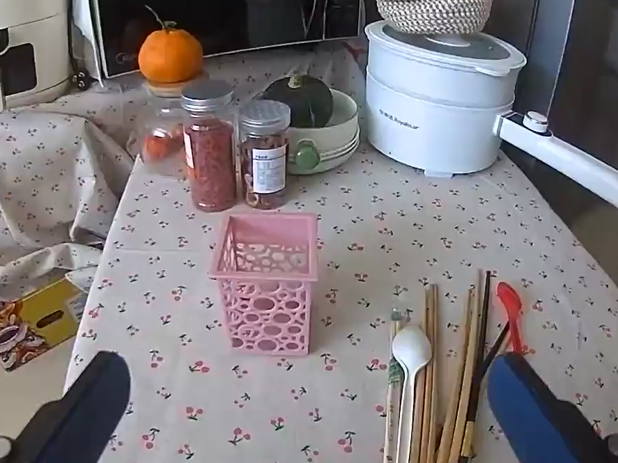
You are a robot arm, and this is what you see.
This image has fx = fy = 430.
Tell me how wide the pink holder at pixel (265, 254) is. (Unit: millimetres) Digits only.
68
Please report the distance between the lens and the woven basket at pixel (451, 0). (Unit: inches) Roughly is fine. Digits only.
18
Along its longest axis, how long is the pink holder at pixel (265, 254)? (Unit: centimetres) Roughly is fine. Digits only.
12
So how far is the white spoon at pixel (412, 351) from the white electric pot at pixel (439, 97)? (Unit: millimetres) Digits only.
325
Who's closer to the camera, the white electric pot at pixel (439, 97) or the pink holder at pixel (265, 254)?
pink holder
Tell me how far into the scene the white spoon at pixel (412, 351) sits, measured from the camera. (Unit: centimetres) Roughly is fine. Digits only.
34
